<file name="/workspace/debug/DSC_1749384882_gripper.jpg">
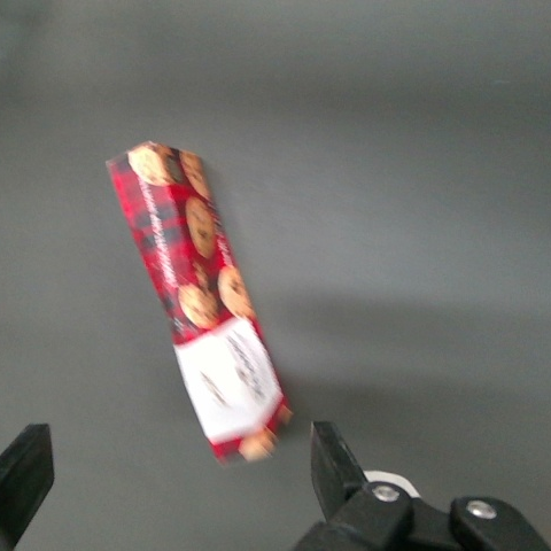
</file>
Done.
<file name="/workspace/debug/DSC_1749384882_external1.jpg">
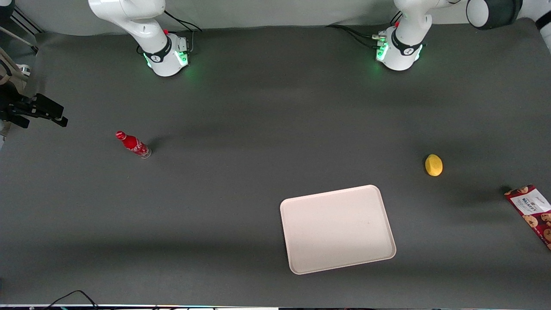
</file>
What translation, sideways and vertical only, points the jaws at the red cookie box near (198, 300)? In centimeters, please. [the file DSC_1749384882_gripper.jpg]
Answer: right 0.3, up 0.8
